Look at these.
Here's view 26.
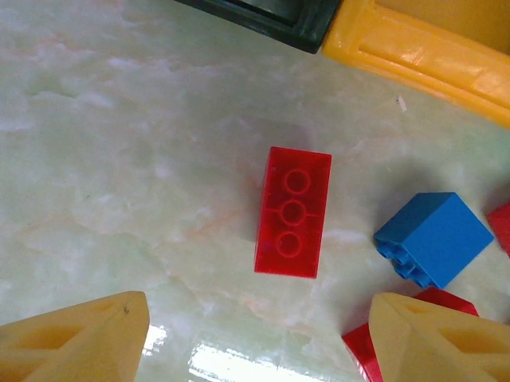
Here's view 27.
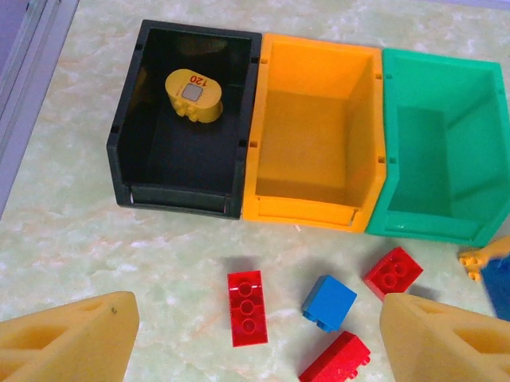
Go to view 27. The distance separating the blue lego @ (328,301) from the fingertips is 21.1 cm.
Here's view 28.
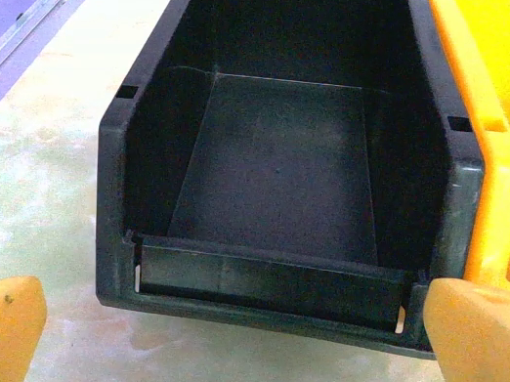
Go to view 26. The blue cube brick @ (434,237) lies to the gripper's right.
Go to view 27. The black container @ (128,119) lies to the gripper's left.
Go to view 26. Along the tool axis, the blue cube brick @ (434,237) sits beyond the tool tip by 5.6 cm.
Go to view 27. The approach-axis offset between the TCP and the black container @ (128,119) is 20.7 cm.
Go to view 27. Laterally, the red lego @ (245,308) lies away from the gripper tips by 1.2 cm left.
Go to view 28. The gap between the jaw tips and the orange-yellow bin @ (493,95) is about 10.8 cm.
